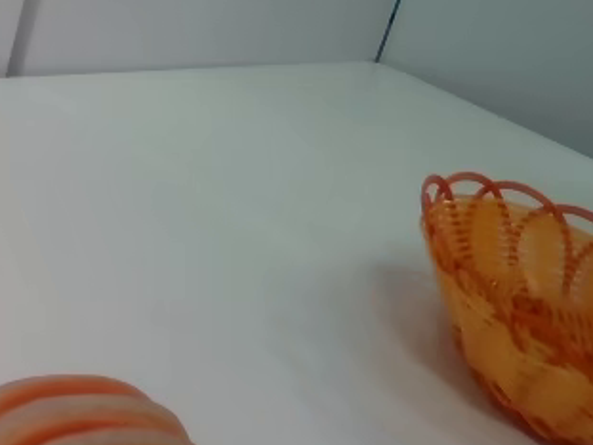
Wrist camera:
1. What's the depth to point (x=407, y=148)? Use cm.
72.9 cm.
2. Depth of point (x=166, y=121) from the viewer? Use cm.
62.9 cm.
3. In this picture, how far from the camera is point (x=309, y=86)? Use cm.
79.5 cm.
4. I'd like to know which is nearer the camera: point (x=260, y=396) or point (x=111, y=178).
Point (x=260, y=396).
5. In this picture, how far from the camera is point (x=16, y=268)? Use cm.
42.2 cm.
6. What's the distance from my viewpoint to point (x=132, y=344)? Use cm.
39.7 cm.
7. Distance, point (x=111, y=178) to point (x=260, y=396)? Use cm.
17.2 cm.
